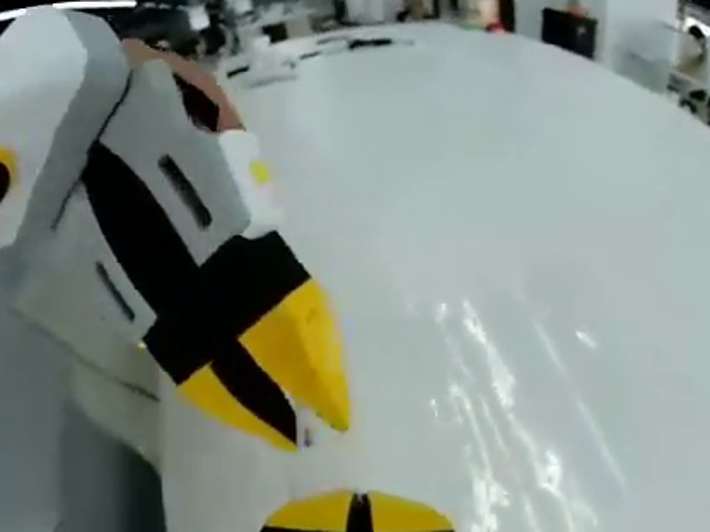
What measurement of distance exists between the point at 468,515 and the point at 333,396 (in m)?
0.097

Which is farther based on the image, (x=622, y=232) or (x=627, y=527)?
(x=622, y=232)

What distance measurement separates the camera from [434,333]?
0.210 meters

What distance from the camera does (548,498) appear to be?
0.132 m

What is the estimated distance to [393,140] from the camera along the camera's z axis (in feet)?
1.260

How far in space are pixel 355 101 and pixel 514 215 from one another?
324mm

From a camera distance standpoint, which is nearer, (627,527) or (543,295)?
(627,527)

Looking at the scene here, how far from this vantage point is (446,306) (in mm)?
223

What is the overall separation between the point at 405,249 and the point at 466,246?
4.5 centimetres

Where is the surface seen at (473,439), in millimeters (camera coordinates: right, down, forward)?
(61, 87, 163)

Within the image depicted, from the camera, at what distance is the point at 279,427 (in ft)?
0.411

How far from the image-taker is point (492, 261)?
0.242 meters

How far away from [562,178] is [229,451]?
0.355 meters

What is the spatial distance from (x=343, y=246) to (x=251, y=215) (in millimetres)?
180

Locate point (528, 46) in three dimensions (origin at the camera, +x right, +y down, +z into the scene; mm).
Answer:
(419, -559, 701)

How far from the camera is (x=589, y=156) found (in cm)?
32.6

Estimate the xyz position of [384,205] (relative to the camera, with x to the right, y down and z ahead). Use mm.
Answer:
(25, -52, 303)

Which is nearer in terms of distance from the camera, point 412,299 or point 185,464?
point 185,464

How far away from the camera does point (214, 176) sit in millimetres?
93

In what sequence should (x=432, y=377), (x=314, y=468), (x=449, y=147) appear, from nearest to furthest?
(x=314, y=468)
(x=432, y=377)
(x=449, y=147)

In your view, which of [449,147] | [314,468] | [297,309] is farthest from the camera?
[449,147]

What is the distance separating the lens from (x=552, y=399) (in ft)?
0.549

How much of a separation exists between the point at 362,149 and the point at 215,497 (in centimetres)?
34.8
